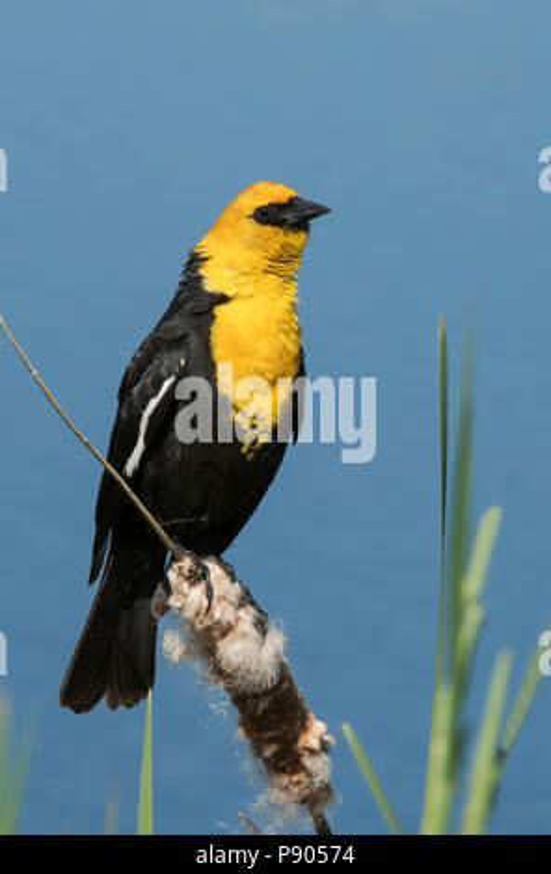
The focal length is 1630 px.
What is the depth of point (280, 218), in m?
0.656
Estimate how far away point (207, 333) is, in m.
0.642
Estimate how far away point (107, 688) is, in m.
0.670
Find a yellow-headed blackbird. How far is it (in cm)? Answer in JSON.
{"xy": [179, 465], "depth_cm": 64.7}
